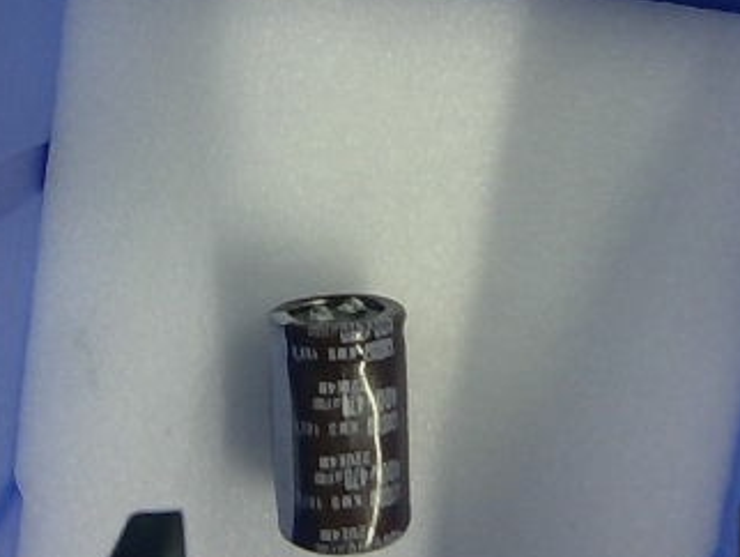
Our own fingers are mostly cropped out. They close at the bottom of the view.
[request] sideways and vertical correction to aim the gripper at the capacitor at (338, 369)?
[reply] 0.020 meters left and 0.006 meters up.
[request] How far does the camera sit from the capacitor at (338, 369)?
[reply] Roughly 0.225 meters.
